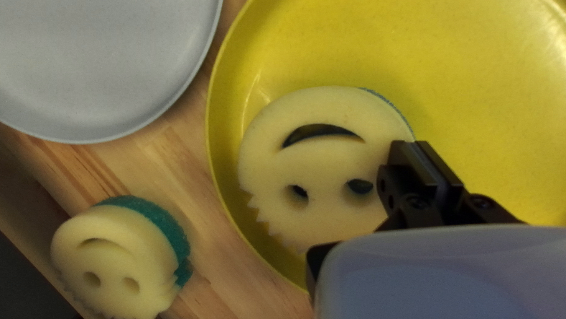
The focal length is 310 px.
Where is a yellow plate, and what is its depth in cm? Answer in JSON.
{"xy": [462, 59], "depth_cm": 18.2}
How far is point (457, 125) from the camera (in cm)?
19.3
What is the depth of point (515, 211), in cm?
20.3
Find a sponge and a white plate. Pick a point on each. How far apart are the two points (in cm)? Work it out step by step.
Sponge: at (121, 250), depth ≈ 23.3 cm
White plate: at (103, 57), depth ≈ 22.5 cm
Gap across the image ≈ 14.1 cm
Depth gap = 23.3 - 22.5 = 0.8 cm
Distance = √(gap across the image² + depth gap²) = √(14.1² + 0.8²) = 14.1 cm
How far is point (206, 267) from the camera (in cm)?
27.1
